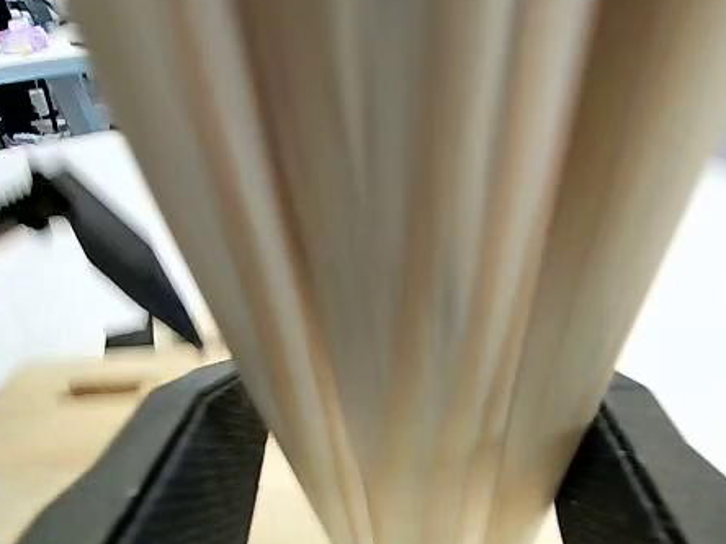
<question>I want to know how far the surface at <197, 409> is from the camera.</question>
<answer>About 65 mm</answer>
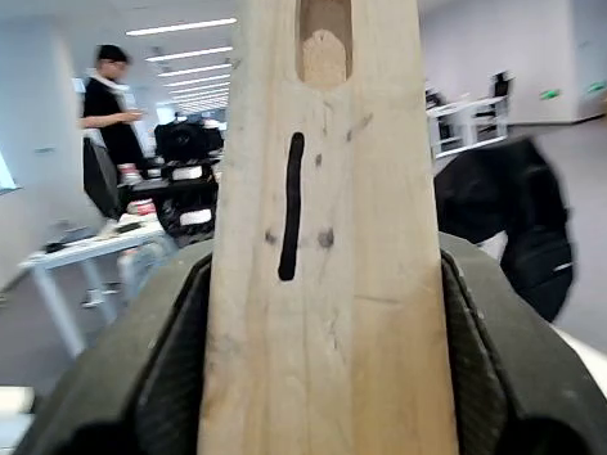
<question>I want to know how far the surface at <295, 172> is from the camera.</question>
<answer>About 76 mm</answer>
